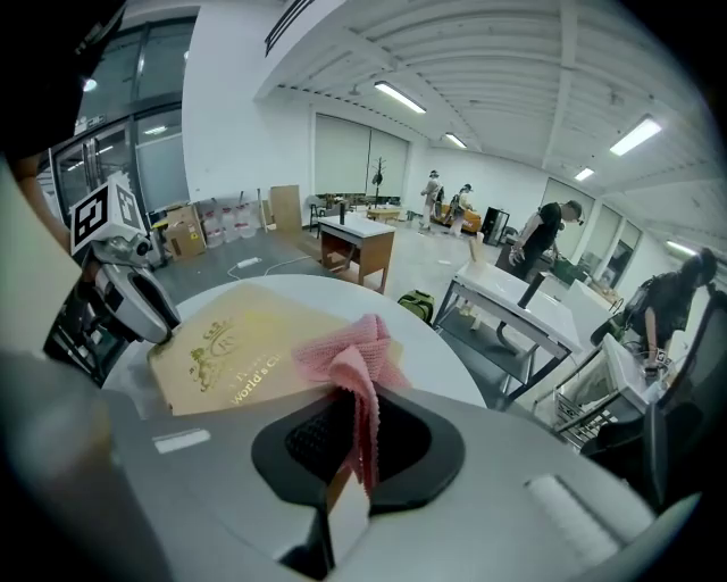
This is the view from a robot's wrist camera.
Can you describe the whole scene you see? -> My gripper is holding a pink cloth over a round white table, where a flat tan item with gold printing lies. Another gripper with black-and-white markers is at the left. Beyond is a bright, white-walled workspace with several desks, cardboard boxes and a few people standing around.
Identify the one closer to the camera: the spot at <343, 298> or the wooden desk at <358, 244>. -> the spot at <343, 298>
If I'm looking through this camera, how far away is the spot at <401, 309>? Roughly is fine. Write numbers in words. -> twenty-six centimetres
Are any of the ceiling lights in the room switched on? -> Yes, several are lit.
